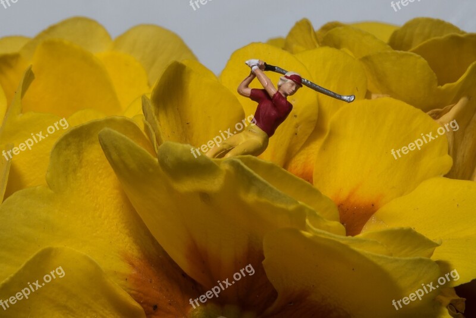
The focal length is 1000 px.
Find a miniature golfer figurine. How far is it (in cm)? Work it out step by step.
Location: (263, 113)
Edge pixels: (233, 156), (287, 72)
Span in pixels = sqrt((287 - 233)^2 + (156 - 72)^2) = 100 px
True span ≈ 1.2 cm
Depth = focal length * true span / span in pixels = 1000 * 1.2 / 100 = 12.0 cm
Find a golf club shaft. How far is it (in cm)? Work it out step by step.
Location: (313, 84)
Edge pixels: (264, 64), (352, 101)
Span in pixels = sqrt((352 - 264)^2 + (101 - 64)^2) = 95 px
True span ≈ 1.2 cm
Depth = focal length * true span / span in pixels = 1000 * 1.2 / 95 = 12.6 cm
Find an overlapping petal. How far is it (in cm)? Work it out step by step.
Location: (209, 212)
Edge pixels: (100, 137), (341, 231)
Span in pixels = sqrt((341 - 100)^2 + (231 - 137)^2) = 259 px
True span ≈ 2.8 cm
Depth = focal length * true span / span in pixels = 1000 * 2.8 / 259 = 10.8 cm
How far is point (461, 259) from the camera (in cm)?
10.9
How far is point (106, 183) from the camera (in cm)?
11.6
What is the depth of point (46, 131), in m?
0.125
